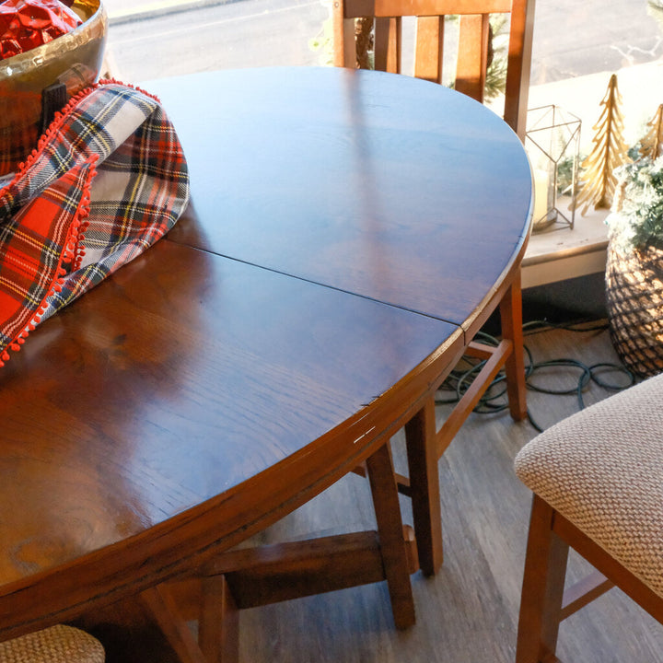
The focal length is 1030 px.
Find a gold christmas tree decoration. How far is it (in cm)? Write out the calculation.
Location: (603, 153)
Edges: (594, 208), (616, 77)
Size in the image = √((616 - 594)² + (208 - 77)²) = 133 px
Real size ≈ 31.7 cm
Distance from the camera = focal length × real size / size in the image = 1030 × 31.7 / 133 = 245.5 cm
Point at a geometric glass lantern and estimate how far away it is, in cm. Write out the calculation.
Location: (553, 164)
Edges: (552, 105), (554, 223)
Size in the image = √((554 - 552)² + (223 - 105)²) = 118 px
Real size ≈ 28.1 cm
Distance from the camera = focal length × real size / size in the image = 1030 × 28.1 / 118 = 245.3 cm
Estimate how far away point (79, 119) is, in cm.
145.4
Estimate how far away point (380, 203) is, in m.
1.512
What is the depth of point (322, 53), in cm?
237.3
